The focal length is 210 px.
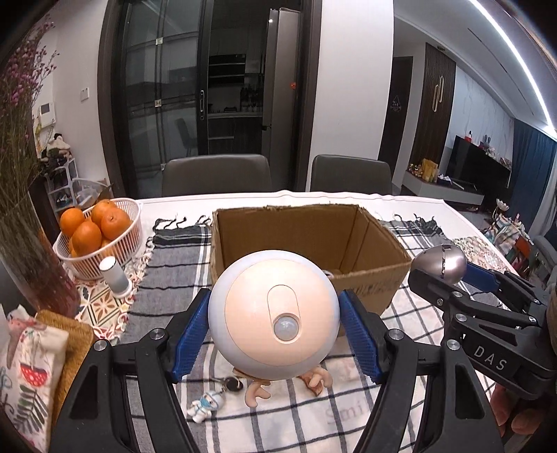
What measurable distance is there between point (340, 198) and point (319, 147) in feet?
2.910

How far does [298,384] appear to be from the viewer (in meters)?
0.236

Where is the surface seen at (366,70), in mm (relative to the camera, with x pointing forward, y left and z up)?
(1068, -639, 1177)

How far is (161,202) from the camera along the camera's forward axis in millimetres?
608

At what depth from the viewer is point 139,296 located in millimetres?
318

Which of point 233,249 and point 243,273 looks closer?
point 243,273

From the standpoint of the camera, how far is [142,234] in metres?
0.456

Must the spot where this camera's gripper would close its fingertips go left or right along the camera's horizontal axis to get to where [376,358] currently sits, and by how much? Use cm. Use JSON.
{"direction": "right", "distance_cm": 3.8}

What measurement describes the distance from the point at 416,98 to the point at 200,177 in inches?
115.18

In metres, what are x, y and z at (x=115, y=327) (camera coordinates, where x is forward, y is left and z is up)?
(0.264, 0.273, -0.154)

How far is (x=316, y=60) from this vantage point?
101.8cm

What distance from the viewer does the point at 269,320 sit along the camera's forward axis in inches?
3.62

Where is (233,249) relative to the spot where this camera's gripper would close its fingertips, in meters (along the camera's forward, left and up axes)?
(0.198, 0.067, 0.016)

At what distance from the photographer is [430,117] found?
6.318 ft

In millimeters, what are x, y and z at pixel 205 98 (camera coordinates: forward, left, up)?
(1171, 477, 939)

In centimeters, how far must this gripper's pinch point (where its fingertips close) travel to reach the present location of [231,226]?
19.2

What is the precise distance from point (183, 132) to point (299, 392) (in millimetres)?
1588

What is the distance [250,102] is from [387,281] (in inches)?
142.04

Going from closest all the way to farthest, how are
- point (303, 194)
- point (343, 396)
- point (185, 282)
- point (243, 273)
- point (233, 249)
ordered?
point (243, 273), point (343, 396), point (233, 249), point (185, 282), point (303, 194)

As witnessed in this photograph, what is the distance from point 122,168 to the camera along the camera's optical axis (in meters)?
1.326

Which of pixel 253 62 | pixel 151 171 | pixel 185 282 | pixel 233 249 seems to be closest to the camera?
pixel 233 249

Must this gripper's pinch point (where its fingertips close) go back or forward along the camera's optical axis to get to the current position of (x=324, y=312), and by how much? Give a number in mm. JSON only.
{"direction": "back", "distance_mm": 30}

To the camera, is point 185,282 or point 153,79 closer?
point 185,282

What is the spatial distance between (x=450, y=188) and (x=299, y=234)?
3046mm

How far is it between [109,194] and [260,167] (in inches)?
55.49

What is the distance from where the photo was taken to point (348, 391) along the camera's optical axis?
22.5 centimetres

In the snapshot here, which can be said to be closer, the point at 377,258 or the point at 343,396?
the point at 343,396
